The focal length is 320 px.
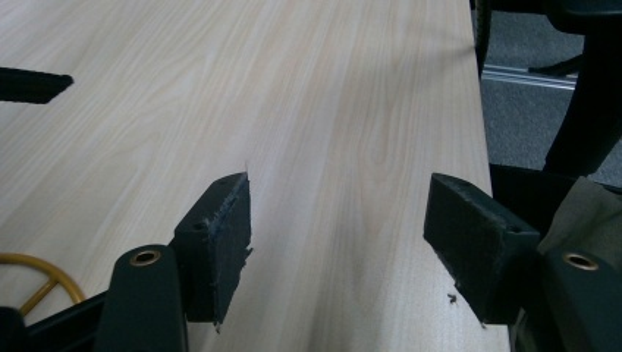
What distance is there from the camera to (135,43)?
30.2 cm

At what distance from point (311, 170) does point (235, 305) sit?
0.093 m

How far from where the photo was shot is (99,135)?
0.765 feet

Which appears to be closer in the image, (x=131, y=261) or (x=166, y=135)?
(x=131, y=261)

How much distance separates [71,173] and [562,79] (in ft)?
5.274

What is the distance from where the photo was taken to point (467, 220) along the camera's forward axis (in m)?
0.082

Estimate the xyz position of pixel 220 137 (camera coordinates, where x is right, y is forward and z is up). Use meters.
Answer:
(-0.065, 0.229, 0.028)

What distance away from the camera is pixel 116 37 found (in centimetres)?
30.8

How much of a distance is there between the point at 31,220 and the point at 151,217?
0.075 m

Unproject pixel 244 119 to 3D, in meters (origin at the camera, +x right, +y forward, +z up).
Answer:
(-0.050, 0.238, 0.042)

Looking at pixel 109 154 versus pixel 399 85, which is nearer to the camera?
pixel 109 154

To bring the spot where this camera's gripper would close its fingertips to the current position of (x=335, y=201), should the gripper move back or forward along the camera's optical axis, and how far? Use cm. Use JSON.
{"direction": "forward", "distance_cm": 8.2}

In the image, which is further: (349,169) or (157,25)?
(157,25)

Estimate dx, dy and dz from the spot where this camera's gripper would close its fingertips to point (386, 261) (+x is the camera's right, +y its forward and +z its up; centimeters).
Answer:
(3.1, 5.9, -3.9)

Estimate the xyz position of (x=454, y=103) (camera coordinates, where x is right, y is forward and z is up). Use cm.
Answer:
(10.9, 24.1, 5.6)

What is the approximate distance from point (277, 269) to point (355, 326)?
0.049 meters

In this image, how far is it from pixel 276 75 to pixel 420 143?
0.130m

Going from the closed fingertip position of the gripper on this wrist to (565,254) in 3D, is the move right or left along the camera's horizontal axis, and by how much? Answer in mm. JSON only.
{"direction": "right", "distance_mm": 43}

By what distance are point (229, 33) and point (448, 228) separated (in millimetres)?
291

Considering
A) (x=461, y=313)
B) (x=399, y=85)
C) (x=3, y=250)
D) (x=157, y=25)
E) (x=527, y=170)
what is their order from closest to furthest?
(x=461, y=313) < (x=3, y=250) < (x=399, y=85) < (x=157, y=25) < (x=527, y=170)

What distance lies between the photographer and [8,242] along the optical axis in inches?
7.33

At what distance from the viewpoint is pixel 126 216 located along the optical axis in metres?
0.194

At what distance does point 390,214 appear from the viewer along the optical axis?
0.620ft

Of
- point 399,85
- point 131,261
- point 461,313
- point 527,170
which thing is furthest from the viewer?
point 527,170

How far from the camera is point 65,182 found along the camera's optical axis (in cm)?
21.0

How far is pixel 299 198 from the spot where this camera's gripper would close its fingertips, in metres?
0.086

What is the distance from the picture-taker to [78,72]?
0.911 feet
